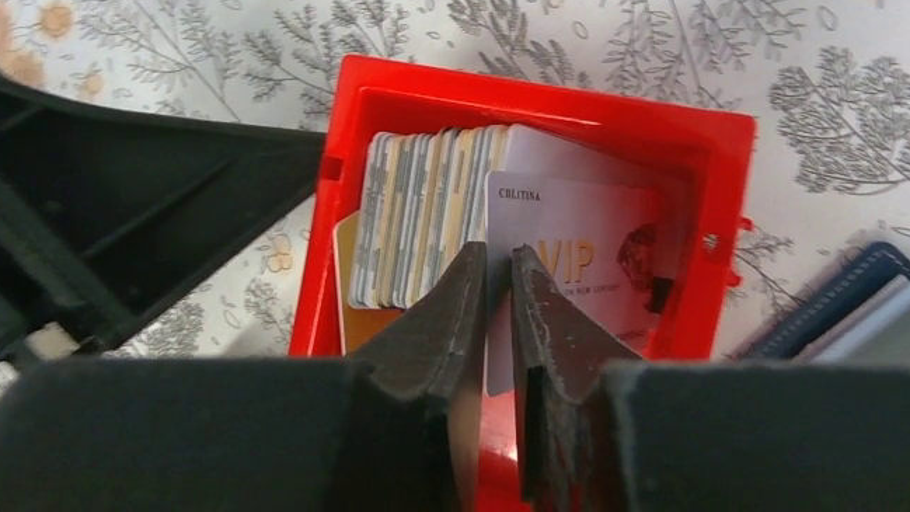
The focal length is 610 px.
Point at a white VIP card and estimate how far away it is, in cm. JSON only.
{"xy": [603, 232], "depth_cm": 17.7}
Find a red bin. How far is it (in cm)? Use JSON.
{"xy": [547, 112], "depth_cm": 17.0}
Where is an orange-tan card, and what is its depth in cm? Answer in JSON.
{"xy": [358, 323], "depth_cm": 18.5}
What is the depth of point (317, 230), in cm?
18.4
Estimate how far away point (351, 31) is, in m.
0.270
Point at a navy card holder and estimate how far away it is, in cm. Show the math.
Location: (856, 288)
Edges: (810, 286), (833, 326)
Size in pixels = sqrt((833 - 810)**2 + (326 - 286)**2) = 46 px
Physical size ~ 1.5 cm
Distance = focal length * physical size / size in pixels = 610 * 1.5 / 46 = 19.9 cm
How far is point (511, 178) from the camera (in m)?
0.146
